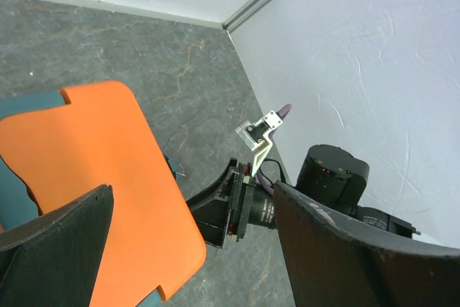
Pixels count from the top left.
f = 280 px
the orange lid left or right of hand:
left
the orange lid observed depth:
229 millimetres
